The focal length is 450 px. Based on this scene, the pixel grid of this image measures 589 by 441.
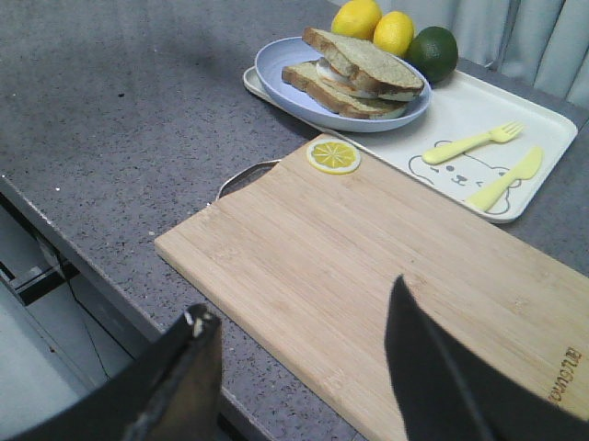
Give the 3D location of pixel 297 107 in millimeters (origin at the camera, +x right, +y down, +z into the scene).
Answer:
(7, -115, 512)

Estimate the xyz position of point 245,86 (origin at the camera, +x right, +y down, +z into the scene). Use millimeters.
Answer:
(-61, -163, 601)

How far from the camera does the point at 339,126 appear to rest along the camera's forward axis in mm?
506

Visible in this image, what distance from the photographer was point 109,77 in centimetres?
58.1

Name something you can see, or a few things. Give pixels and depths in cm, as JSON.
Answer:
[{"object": "yellow fork", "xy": [469, 141], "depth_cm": 54.0}, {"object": "wooden cutting board", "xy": [368, 277], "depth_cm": 37.5}]

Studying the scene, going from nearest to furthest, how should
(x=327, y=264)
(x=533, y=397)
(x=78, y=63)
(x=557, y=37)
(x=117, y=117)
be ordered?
1. (x=533, y=397)
2. (x=327, y=264)
3. (x=117, y=117)
4. (x=78, y=63)
5. (x=557, y=37)

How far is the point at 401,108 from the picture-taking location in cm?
54.8

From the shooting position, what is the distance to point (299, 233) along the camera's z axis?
1.314 ft

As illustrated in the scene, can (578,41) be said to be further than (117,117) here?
Yes

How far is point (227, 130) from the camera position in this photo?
52.7 centimetres

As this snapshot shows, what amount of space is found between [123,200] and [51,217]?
0.06m

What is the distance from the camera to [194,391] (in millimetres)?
93

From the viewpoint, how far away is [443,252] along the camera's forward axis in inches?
15.84

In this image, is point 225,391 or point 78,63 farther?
point 78,63

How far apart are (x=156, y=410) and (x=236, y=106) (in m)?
0.52

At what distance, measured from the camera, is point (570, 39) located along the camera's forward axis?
0.63m

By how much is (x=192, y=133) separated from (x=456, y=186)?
0.975 ft

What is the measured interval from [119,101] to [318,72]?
245 mm
